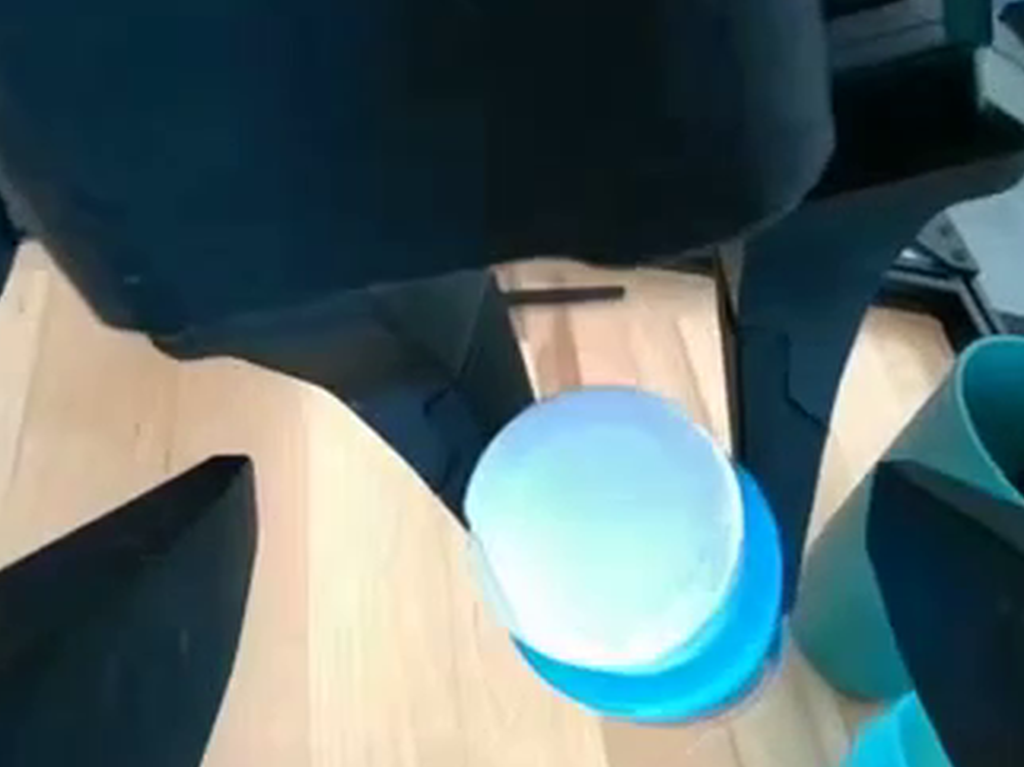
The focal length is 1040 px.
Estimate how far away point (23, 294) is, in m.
0.365
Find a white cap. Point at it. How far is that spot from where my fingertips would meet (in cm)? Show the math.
Where the fingertips would meet: at (578, 502), depth ≈ 10.9 cm
White cap: at (605, 504), depth ≈ 9.8 cm
Ahead = object depth − fingertip depth = 9.8 − 10.9 = -1.1 cm
Right of the fingertips ≈ 0.2 cm
Down from the fingertips ≈ -0.2 cm
Straight-line distance = √(ahead² + right² + down²) = √((-1.1)² + 0.2² + (-0.2)²) = 1.1 cm
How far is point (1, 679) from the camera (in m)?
0.061
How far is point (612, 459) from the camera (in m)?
0.099
